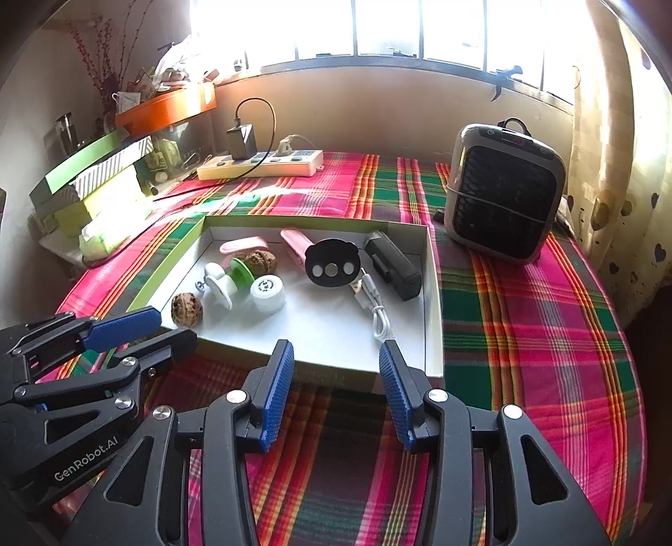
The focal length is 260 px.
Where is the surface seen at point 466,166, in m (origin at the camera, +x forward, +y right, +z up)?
(0.200, 0.123, 0.107)

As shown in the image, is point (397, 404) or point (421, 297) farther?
point (421, 297)

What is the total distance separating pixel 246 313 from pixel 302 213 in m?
0.162

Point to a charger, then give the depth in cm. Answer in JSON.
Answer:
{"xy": [241, 143], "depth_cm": 40.8}

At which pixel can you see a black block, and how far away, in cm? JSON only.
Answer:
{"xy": [395, 264], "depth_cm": 20.1}

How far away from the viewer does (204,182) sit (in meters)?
0.444

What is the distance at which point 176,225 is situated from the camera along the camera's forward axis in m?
0.326

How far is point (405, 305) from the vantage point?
205mm

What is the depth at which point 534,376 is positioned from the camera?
148 mm

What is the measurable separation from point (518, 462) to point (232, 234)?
11.90 inches

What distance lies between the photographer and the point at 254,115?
530 millimetres

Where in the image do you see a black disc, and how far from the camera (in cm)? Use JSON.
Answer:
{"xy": [331, 262], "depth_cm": 21.7}

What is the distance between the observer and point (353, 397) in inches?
6.17

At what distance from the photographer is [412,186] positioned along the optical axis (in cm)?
37.3

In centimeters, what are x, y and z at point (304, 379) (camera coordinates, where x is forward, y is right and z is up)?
(15.8, -1.9, -6.3)

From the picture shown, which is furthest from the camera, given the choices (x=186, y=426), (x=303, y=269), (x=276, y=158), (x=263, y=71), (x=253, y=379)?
(x=263, y=71)

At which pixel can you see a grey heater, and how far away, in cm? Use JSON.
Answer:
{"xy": [504, 191], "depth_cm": 18.9}

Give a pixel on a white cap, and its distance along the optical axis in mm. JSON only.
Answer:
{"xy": [267, 292], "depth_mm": 198}

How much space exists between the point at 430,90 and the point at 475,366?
524 millimetres

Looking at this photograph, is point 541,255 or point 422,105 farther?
point 422,105

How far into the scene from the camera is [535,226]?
0.608ft

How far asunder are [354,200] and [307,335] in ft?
0.701

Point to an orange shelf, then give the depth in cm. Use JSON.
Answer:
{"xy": [167, 105], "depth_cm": 37.1}
